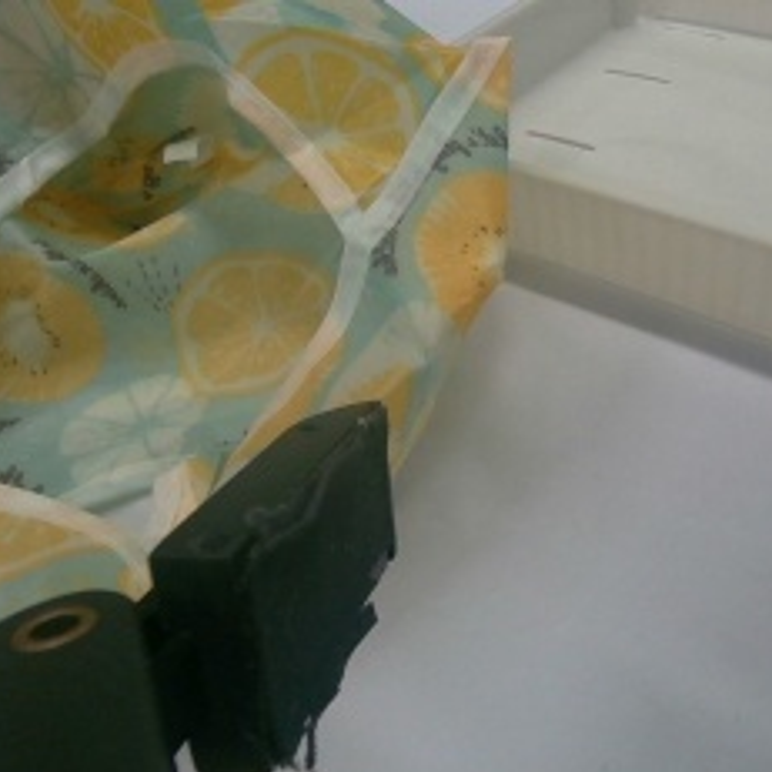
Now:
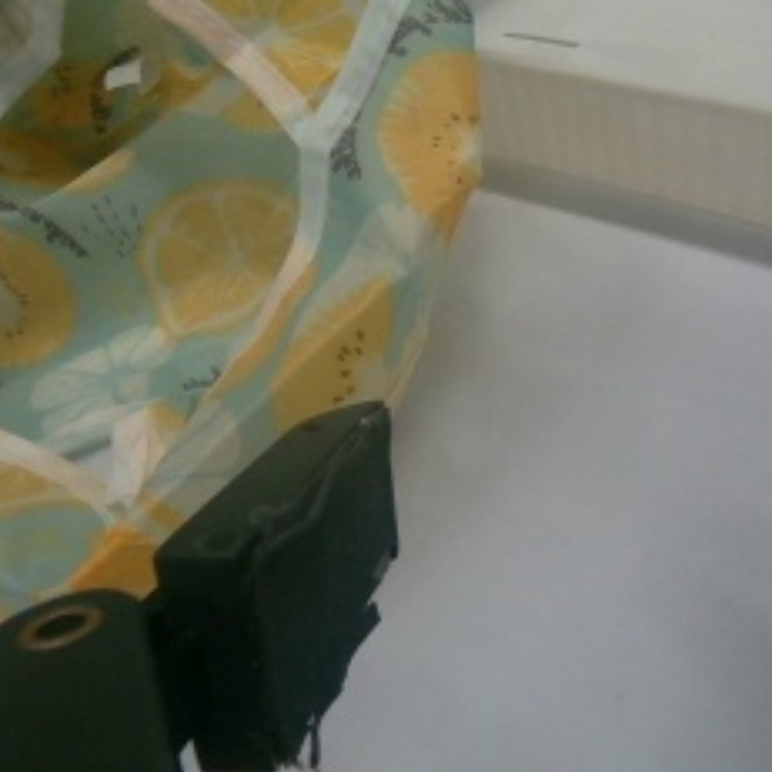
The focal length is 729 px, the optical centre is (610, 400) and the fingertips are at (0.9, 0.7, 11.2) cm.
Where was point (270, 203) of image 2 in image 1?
[302, 275]
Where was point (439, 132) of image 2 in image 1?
[468, 240]
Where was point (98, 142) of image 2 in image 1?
[144, 207]
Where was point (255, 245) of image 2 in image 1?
[285, 313]
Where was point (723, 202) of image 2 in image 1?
[720, 310]
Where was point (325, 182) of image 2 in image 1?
[363, 272]
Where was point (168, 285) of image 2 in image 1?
[197, 340]
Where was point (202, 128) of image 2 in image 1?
[248, 203]
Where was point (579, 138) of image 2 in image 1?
[592, 242]
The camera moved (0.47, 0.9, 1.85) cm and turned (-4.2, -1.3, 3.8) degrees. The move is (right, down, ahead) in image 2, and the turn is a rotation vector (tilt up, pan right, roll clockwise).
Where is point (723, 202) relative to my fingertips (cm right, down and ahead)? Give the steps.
Same point in image 1: (720, 310)
Lens distortion: small
Without the rotation = (720, 310) rotated by (4.2, 1.3, -3.8) degrees = (730, 247)
Parallax in y = 247 - 202 = 45 px
Pixels from centre = 247 - 400 = -153 px
Depth = (focal length · move down - pixels from centre · move ahead) / parallax = (729 · 0.9 - (-153) · 1.85) / 45 = (656.1 - (-283.05)) / 45 = 939.15 / 45 = 20.9 cm
Right of the camera = (x - centre x) · depth / focal length = (723 - 610) · 20.9 / 729 = 3.2 cm
Down from the camera = (y - centre y) · depth / focal length = (202 - 400) · 20.9 / 729 = -5.7 cm
Offset = (right, down, depth) - fingertips = (3.2, -5.7, 20.9) - (0.9, 0.7, 11.2) = (2.3, -6.4, 9.7) cm
Between the fingers? no
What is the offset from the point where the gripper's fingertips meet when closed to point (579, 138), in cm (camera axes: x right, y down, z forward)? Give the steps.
Same point in image 1: (592, 242)
Lens distortion: small
Without the rotation = (592, 242) rotated by (4.2, 1.3, -3.8) degrees = (596, 186)
Parallax in y = 186 - 138 = 48 px
Pixels from centre = 186 - 400 = -214 px
Depth = (focal length · move down - pixels from centre · move ahead) / parallax = (729 · 0.9 - (-214) · 1.85) / 48 = (656.1 - (-395.9)) / 48 = 1052 / 48 = 21.9 cm
Right of the camera = (x - centre x) · depth / focal length = (579 - 610) · 21.9 / 729 = -0.9 cm
Down from the camera = (y - centre y) · depth / focal length = (138 - 400) · 21.9 / 729 = -7.9 cm
Offset = (right, down, depth) - fingertips = (-0.9, -7.9, 21.9) - (0.9, 0.7, 11.2) = (-1.8, -8.6, 10.7) cm
Between the fingers? no
